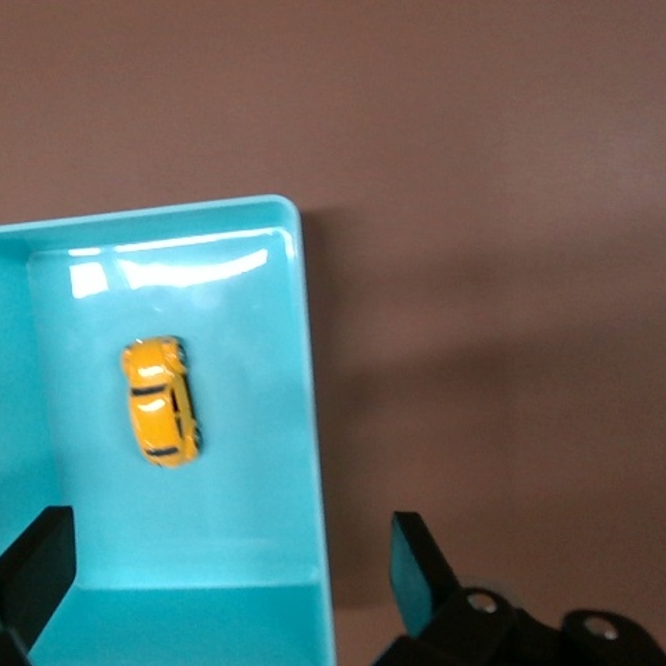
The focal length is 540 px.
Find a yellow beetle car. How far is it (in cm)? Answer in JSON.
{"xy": [154, 361], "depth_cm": 41.9}
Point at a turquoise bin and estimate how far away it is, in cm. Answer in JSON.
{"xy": [203, 565], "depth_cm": 46.5}
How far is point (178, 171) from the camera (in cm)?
42.3
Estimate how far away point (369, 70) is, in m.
0.399
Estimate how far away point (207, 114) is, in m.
0.415
